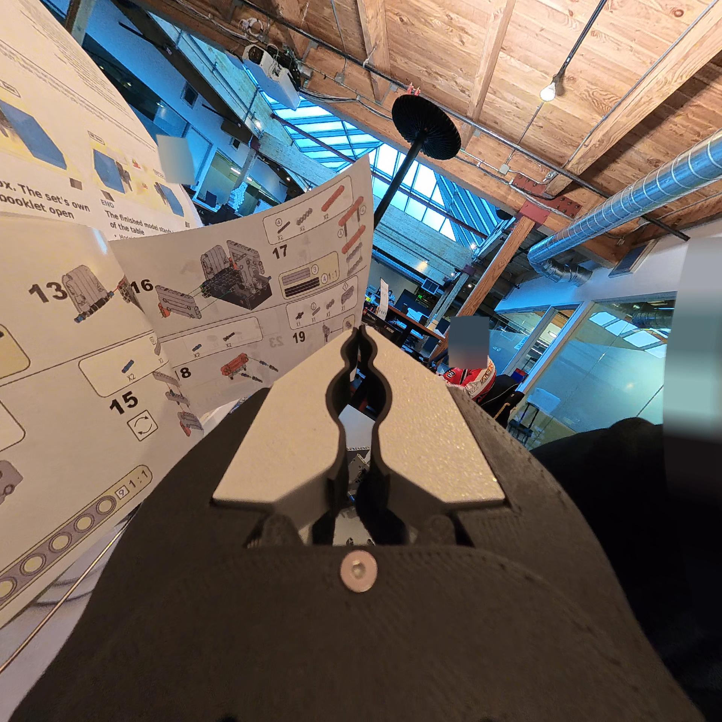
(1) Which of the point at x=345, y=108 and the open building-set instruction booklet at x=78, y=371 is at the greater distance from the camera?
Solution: The point at x=345, y=108.
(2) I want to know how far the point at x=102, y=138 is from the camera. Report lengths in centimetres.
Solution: About 21.5 centimetres.
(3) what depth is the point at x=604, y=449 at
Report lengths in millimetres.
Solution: About 388 millimetres.
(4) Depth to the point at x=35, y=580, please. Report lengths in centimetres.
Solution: About 10.7 centimetres.
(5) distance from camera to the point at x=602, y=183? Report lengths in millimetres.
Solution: About 3484 millimetres.
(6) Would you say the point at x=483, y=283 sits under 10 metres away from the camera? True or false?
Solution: True.
